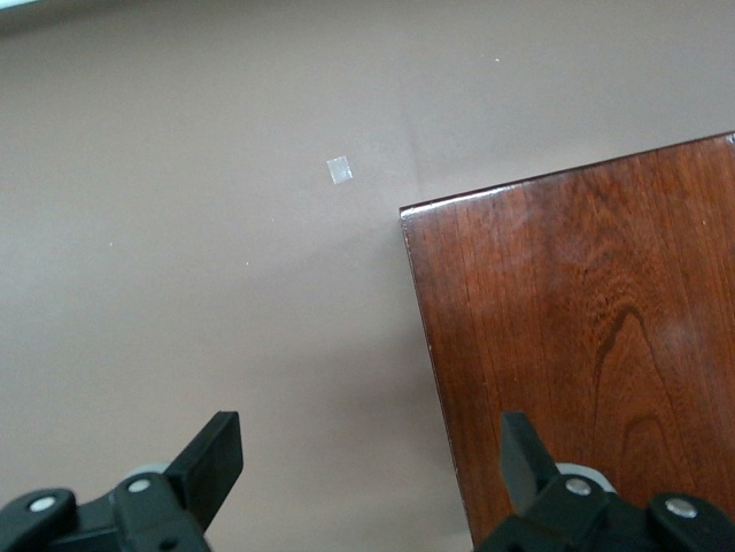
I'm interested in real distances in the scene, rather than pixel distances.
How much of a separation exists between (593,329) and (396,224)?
0.891 feet

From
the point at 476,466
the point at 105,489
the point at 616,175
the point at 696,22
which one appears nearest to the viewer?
the point at 616,175

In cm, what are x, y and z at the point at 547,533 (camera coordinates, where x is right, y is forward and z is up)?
(3.4, 8.6, -4.9)

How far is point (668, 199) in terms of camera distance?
333 mm

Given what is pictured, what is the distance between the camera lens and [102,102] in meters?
0.556

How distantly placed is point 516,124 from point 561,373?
0.319 meters

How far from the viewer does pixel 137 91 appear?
552mm

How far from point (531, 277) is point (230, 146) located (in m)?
0.400

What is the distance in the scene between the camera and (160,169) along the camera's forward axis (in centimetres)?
56.0

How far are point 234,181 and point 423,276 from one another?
32.0 centimetres

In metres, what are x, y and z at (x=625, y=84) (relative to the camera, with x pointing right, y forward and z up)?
(0.301, 0.522, 0.232)

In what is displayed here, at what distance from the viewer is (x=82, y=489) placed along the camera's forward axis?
608 mm

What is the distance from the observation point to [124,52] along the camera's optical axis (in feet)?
1.800

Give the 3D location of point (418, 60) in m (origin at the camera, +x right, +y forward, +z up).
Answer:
(0.057, 0.531, 0.264)

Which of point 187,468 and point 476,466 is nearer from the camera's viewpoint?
point 187,468

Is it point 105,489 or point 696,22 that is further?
point 105,489

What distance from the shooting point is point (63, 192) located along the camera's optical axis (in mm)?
569

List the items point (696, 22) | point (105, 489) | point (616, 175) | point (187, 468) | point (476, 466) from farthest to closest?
1. point (105, 489)
2. point (696, 22)
3. point (476, 466)
4. point (616, 175)
5. point (187, 468)

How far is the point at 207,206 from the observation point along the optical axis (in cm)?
56.1

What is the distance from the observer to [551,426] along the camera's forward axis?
356 millimetres

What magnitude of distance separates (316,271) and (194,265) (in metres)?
0.158

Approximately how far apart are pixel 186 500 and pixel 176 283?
500 millimetres

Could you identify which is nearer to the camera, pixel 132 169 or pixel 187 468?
pixel 187 468
